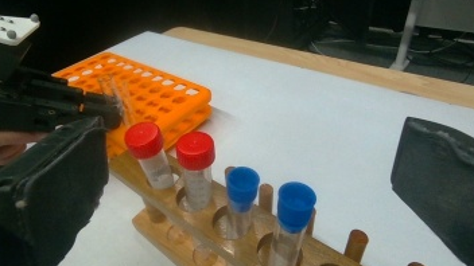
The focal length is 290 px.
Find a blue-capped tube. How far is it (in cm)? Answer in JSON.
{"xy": [298, 196], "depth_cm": 13.1}
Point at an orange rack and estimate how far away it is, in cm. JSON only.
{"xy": [166, 100], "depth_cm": 35.0}
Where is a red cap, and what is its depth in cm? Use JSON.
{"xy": [194, 145], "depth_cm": 15.4}
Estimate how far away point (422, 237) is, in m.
0.233
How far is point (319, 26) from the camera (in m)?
2.046
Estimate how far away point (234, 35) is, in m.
1.771
